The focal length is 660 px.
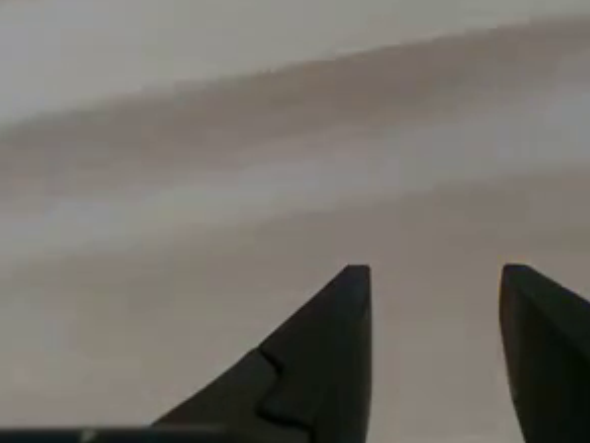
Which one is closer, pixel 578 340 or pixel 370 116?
pixel 578 340

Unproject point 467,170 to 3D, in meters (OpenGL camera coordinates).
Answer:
(0.055, 0.016, -0.202)

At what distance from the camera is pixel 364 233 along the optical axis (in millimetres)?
214

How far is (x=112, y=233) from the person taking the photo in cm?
22.3

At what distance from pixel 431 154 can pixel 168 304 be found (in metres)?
0.102

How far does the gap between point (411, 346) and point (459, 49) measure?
10.2 cm

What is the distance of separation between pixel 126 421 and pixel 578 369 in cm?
20.8

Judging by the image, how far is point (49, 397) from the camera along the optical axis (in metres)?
0.250

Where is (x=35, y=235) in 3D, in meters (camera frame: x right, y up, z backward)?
(-0.084, -0.004, -0.227)

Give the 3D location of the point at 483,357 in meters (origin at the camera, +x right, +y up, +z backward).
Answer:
(0.066, -0.047, -0.225)

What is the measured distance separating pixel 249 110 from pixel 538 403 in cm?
13.9

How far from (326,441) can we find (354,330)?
0.019 metres

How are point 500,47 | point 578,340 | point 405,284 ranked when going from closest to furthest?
point 578,340, point 500,47, point 405,284

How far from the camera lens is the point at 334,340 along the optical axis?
0.078m

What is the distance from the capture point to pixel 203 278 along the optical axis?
0.226 m

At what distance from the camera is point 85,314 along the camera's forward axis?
0.236m

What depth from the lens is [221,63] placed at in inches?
7.82

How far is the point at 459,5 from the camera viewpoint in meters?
0.184

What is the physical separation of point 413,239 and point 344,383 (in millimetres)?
143

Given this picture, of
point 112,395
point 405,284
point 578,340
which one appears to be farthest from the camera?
point 112,395

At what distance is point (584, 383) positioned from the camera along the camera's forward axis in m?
0.070

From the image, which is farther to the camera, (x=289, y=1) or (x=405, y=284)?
(x=405, y=284)

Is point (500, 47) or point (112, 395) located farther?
point (112, 395)
